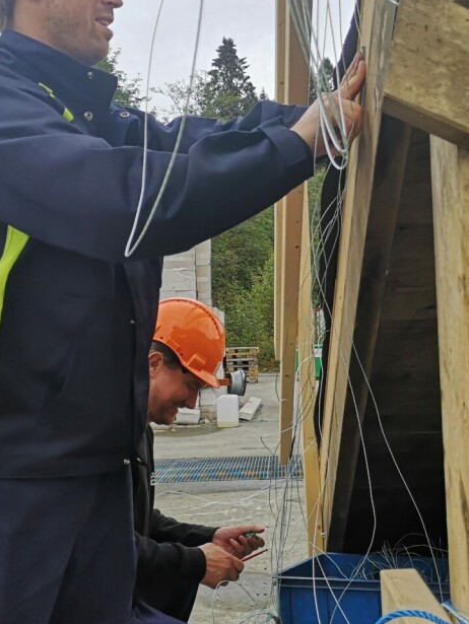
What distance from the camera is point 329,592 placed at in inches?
105

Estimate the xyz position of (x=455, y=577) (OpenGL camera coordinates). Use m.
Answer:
(0.29, -0.35, -1.24)

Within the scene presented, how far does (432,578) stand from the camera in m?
2.94

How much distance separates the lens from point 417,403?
2.56m

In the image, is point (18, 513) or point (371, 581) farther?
point (371, 581)

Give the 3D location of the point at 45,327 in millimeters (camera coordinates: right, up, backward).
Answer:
(-345, -29, -1751)

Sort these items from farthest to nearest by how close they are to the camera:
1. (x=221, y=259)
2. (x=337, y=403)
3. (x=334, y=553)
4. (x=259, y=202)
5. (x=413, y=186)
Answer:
(x=221, y=259), (x=334, y=553), (x=337, y=403), (x=413, y=186), (x=259, y=202)

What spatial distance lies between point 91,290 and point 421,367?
999 mm

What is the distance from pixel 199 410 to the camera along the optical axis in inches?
431

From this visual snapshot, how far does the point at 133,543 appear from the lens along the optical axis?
1992mm

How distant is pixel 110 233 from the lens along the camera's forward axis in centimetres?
153

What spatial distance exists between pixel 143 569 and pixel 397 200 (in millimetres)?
1261

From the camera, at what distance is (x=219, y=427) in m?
10.7

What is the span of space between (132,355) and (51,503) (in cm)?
33

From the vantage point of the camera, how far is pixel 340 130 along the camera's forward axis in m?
1.74

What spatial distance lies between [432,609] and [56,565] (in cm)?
77

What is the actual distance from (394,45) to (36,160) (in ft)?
2.13

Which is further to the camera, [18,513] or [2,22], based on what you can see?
[2,22]

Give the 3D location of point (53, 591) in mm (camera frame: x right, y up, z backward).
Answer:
(-332, -512, -1743)

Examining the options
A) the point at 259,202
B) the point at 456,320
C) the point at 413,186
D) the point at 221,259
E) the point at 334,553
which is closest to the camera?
the point at 456,320

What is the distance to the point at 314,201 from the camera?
9.97 feet

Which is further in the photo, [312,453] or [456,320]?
[312,453]

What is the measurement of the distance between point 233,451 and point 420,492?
5854 millimetres
